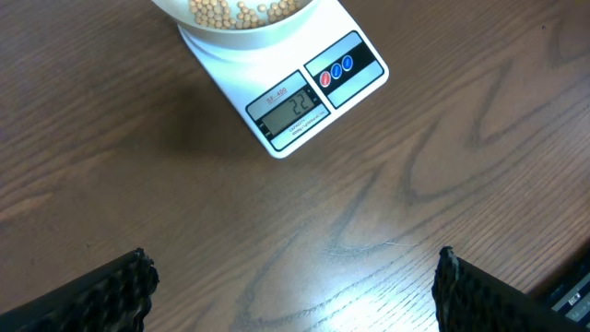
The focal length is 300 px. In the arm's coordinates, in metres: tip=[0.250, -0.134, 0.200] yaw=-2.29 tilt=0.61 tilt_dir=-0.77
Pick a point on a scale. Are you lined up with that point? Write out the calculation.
Scale: pixel (293, 83)
Spot straight below the gripper: (287, 231)
Gap right in the image ≈ 0.003 m
Gap up in the image ≈ 0.145 m
Image right, in the arm's axes = (cos(yaw), sin(yaw)) = (cos(-2.29), sin(-2.29)) = (-0.659, -0.752)
Image up, in the arm's axes = (-sin(yaw), cos(yaw)) = (0.752, -0.659)
Move = gap right × image right + gap up × image up = 0.003 × (-0.659, -0.752) + 0.145 × (0.752, -0.659) = (0.107, -0.098) m
Target = tip + move = (0.250, -0.134) + (0.107, -0.098) = (0.357, -0.232) m
Distance to move = √(0.107² + (-0.098)²) = 0.145 m
Lined up (within 0.02 m)? 0.145 ≥ 0.02, so no
